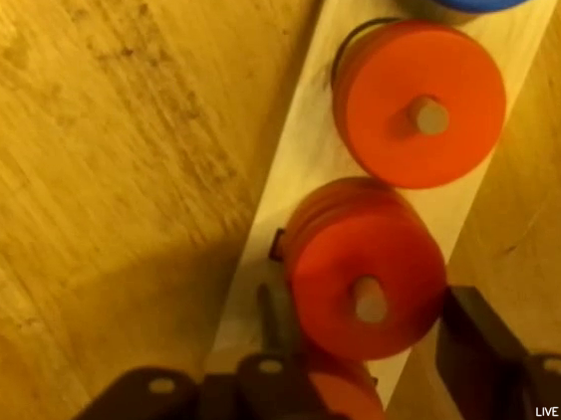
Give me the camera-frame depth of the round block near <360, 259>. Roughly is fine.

16 cm

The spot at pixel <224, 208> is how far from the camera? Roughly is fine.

20 cm

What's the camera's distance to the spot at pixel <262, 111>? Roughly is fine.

19 cm

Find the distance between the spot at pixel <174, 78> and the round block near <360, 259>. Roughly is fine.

7 cm

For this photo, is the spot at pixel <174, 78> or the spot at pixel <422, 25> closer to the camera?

the spot at pixel <422, 25>

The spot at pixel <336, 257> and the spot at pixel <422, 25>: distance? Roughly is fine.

5 cm

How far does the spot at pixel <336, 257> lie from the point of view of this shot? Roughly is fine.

16 cm

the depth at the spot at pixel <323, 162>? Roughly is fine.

19 cm

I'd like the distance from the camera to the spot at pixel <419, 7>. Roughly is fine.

18 cm

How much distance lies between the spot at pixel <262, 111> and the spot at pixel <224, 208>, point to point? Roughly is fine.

3 cm

